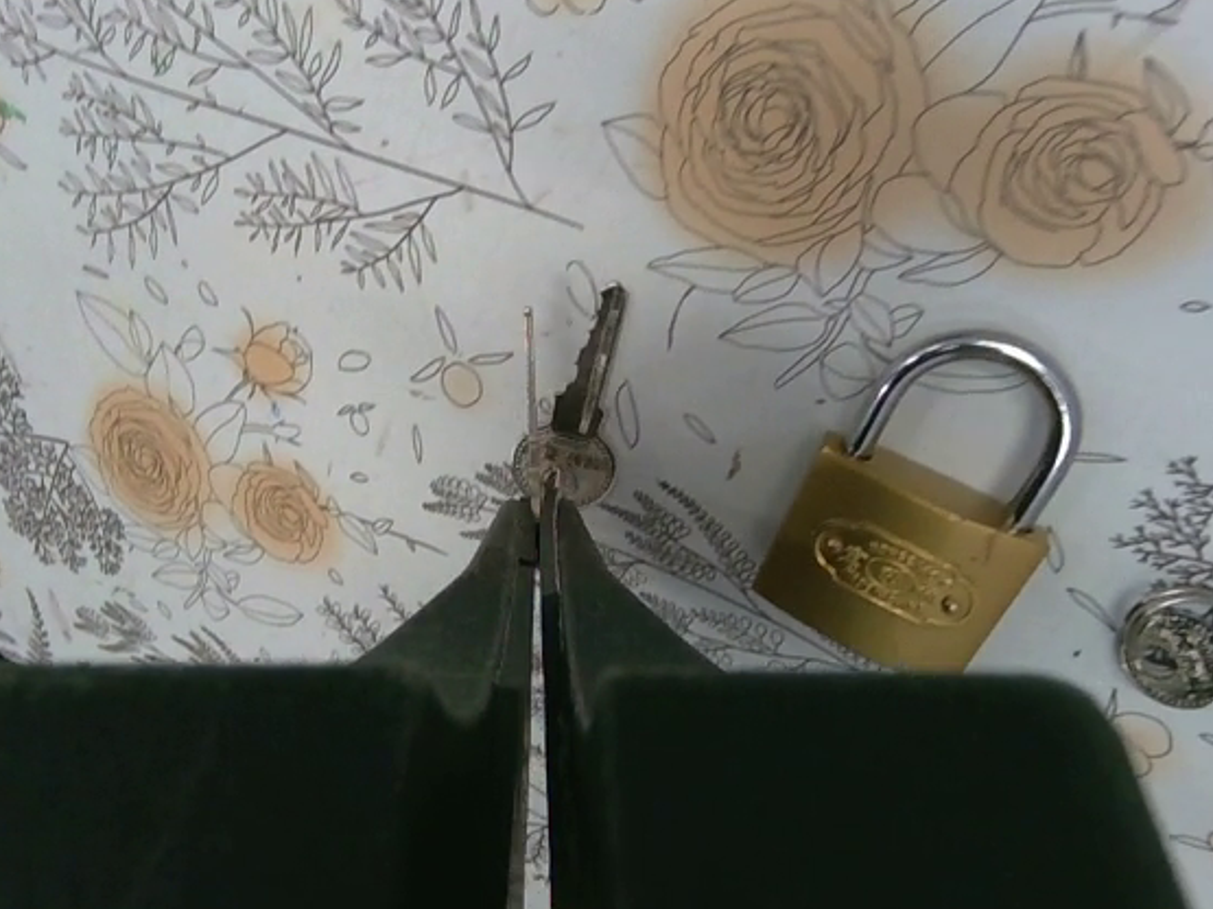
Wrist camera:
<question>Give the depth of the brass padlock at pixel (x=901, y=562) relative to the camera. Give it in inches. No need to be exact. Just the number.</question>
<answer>5</answer>
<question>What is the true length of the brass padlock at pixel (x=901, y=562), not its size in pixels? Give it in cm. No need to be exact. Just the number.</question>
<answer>6</answer>
